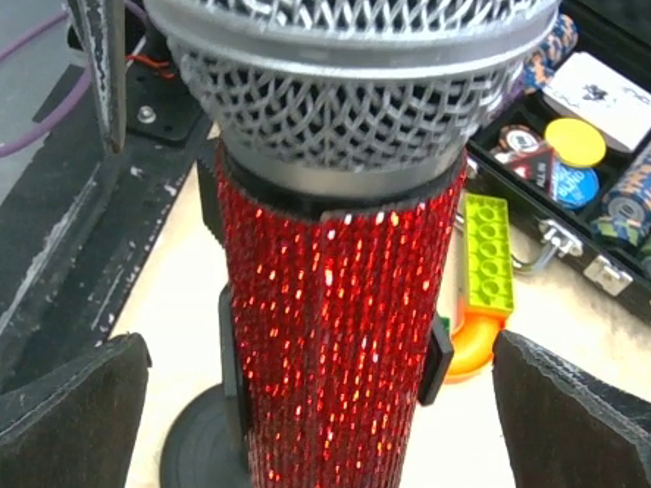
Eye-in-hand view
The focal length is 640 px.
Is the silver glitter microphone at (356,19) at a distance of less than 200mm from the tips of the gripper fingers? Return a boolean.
true
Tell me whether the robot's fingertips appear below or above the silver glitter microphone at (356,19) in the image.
below
